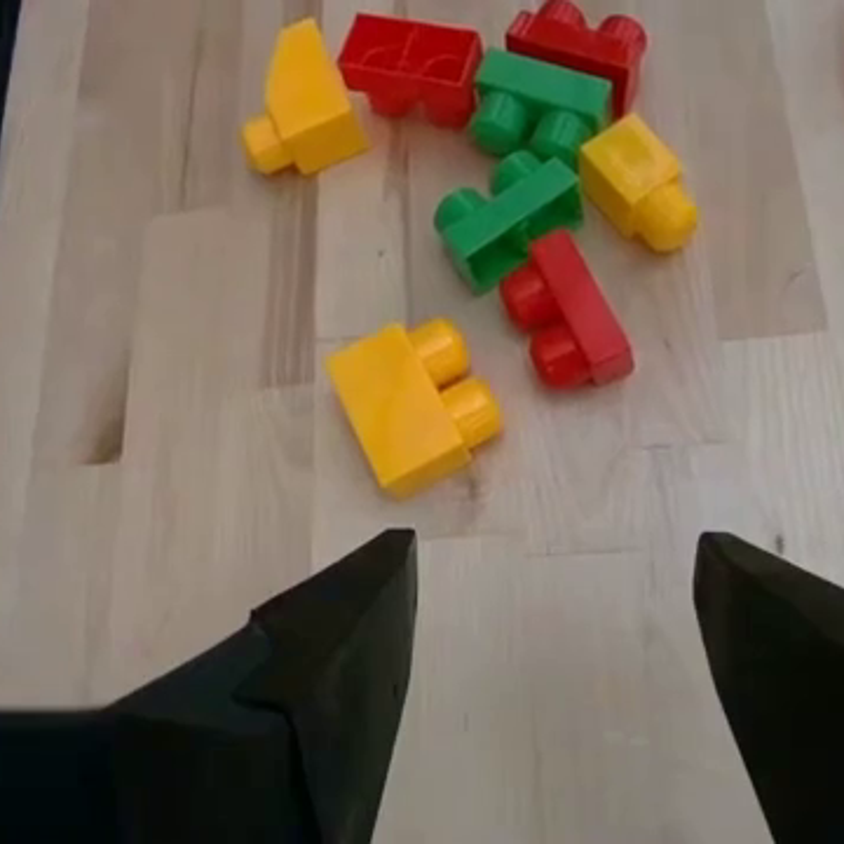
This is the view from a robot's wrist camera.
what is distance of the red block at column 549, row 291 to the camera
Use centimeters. about 32.6 centimeters
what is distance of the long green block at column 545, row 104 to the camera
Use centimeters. about 34.8 centimeters
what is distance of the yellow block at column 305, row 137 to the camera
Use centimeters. about 36.3 centimeters
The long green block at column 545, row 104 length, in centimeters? about 6.1 centimeters
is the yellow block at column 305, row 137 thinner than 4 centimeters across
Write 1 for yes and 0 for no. 0
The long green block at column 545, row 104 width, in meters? about 0.042 meters
